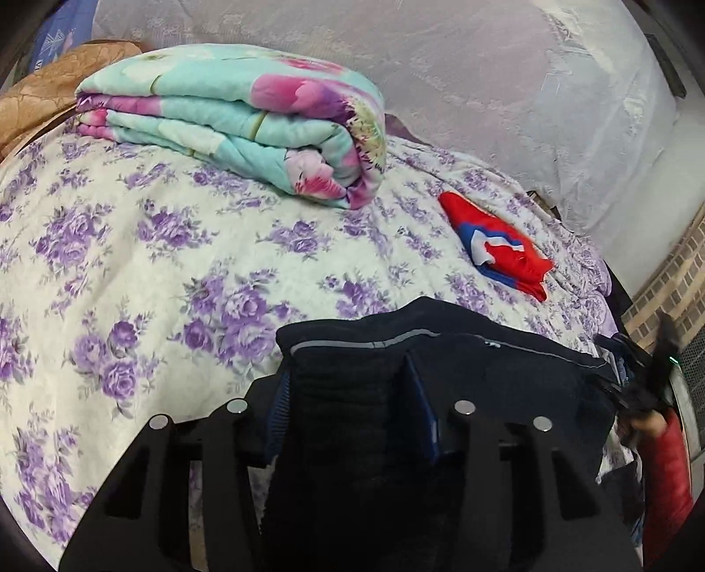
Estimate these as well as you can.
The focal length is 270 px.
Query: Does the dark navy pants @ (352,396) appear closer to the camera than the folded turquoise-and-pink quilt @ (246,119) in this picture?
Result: yes
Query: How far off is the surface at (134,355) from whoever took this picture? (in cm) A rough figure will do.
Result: 10 cm
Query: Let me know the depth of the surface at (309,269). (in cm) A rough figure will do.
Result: 19 cm
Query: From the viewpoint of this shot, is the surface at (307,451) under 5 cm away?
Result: no
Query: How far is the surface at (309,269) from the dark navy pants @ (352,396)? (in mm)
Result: 105 mm
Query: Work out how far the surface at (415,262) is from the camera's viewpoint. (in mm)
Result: 286 mm
